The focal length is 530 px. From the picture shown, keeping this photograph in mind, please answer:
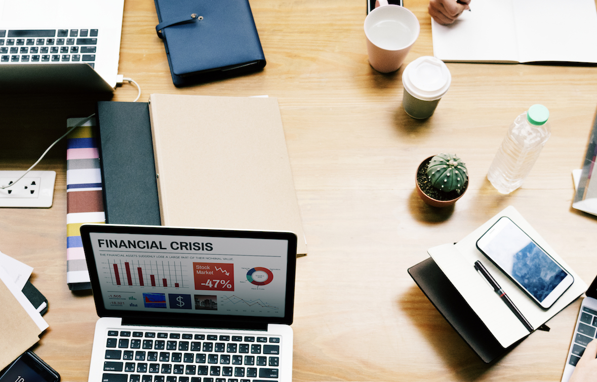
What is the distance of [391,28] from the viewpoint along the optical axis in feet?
3.85

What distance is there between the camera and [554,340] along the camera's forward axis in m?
0.93

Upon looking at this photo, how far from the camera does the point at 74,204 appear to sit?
1.07 m

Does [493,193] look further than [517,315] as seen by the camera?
Yes

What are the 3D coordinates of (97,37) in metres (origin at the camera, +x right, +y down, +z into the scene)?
(-0.44, -0.33, 1.24)

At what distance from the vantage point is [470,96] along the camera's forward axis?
45.6 inches

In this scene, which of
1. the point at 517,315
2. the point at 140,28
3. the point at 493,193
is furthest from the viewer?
the point at 140,28

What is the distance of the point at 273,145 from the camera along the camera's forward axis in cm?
110

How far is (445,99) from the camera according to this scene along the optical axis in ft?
3.81

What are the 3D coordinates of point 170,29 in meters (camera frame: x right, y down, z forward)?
(-0.27, -0.35, 1.21)

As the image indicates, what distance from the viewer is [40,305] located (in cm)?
100

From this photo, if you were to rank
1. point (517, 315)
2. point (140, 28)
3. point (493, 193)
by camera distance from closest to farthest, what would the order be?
point (517, 315) → point (493, 193) → point (140, 28)

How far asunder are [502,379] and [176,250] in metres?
0.61

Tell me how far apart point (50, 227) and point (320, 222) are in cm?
52

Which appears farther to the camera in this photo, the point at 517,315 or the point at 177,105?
the point at 177,105

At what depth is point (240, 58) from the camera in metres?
1.17

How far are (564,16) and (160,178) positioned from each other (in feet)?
3.23

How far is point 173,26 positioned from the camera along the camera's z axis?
3.98ft

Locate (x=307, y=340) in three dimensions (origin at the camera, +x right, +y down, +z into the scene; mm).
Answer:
(18, 273, 957)

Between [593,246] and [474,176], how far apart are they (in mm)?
275

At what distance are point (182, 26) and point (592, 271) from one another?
3.27 feet

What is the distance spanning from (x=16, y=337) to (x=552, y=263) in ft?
3.17
